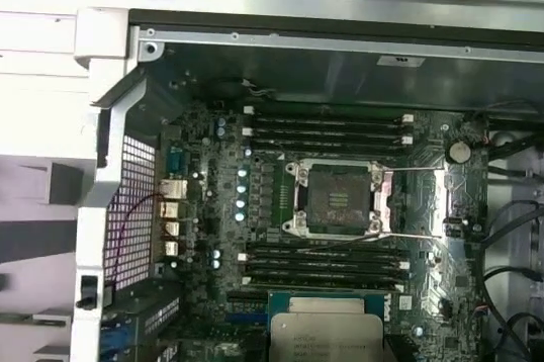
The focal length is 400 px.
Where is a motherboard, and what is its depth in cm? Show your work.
Pixel: (304, 197)
Edges: (156, 246), (463, 246)
Size in the image = 463 - 156 = 307 px
Actual size ≈ 28.9 cm
Distance = focal length × actual size / size in the image = 400 × 28.9 / 307 = 37.7 cm
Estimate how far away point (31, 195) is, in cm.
39.1
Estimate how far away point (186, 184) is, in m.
0.355
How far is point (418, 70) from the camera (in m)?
0.292
